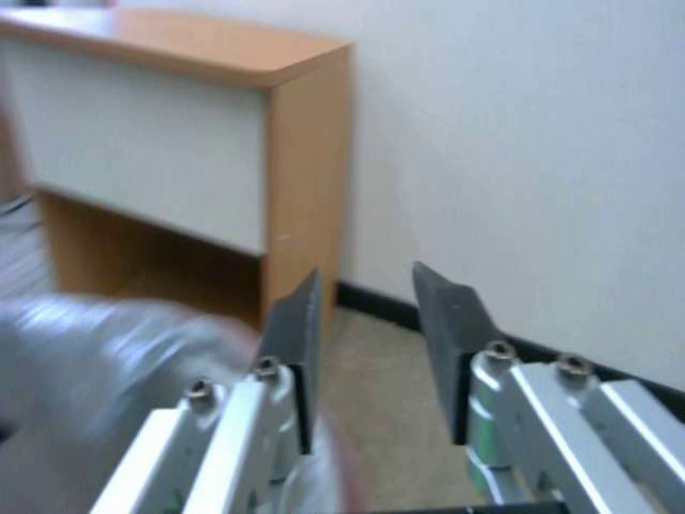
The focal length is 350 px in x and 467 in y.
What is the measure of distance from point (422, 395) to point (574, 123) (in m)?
0.456

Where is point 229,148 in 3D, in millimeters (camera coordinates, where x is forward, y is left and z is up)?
(382, 126, 89)

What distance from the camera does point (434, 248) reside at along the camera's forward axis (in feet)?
2.410

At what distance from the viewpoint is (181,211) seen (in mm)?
434

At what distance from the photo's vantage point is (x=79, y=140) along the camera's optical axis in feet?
1.416

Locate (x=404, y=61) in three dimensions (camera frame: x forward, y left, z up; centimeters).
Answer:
(61.4, -10.5, 25.8)

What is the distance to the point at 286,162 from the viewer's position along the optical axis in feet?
1.399

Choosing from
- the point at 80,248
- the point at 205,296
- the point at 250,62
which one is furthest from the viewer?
the point at 205,296

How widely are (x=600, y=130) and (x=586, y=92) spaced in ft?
0.179

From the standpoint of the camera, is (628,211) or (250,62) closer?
(250,62)

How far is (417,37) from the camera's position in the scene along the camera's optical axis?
1.954 feet

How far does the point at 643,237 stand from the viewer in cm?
61.6

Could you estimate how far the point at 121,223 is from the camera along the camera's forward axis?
666mm

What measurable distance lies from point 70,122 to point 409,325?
67.1 centimetres

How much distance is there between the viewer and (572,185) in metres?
0.617

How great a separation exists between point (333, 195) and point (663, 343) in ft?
2.207

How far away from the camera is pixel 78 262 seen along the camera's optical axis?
0.592m

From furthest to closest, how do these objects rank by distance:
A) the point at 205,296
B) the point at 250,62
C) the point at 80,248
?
1. the point at 205,296
2. the point at 80,248
3. the point at 250,62

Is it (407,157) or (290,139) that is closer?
(290,139)

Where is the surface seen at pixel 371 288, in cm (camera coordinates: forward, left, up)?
(81.7, -6.1, -5.3)

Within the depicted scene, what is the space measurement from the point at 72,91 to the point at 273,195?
9.94 inches

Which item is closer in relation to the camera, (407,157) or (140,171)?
(140,171)

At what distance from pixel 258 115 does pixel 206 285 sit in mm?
459
